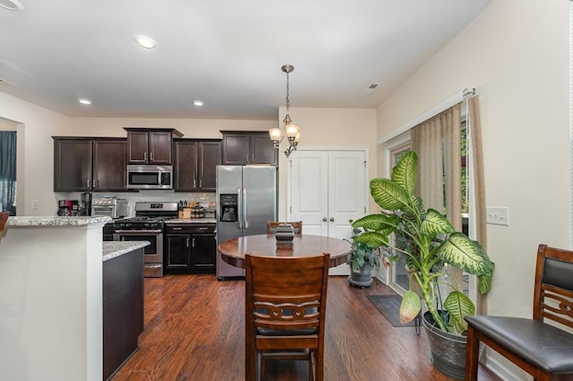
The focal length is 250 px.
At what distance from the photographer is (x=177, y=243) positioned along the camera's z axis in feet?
13.8

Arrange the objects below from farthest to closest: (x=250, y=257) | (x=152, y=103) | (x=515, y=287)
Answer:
(x=152, y=103), (x=515, y=287), (x=250, y=257)

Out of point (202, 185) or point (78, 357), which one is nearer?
point (78, 357)

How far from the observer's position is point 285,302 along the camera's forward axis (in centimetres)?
138

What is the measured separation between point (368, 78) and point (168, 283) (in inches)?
158

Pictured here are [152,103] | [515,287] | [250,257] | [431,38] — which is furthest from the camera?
[152,103]

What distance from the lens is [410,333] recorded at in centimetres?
241

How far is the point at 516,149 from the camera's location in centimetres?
173

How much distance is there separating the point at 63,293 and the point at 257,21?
7.72 ft

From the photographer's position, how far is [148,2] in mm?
1889

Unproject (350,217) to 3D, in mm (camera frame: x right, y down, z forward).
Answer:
(1060, 449, 4155)

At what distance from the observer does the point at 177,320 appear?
2.65 meters

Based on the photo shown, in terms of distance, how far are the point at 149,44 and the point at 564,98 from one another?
314cm

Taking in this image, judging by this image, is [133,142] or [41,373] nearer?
[41,373]

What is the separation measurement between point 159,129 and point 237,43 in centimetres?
265

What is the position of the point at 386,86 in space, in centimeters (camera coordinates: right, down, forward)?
(133, -138, 335)

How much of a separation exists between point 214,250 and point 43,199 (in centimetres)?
306

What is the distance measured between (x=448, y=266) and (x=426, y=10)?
2.19 metres

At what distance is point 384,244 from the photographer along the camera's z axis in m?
2.07

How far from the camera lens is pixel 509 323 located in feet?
4.41

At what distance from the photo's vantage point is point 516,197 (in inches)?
67.8

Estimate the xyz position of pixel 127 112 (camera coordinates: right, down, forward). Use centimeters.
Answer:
(-282, -138, 451)

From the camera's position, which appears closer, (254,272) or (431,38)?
(254,272)
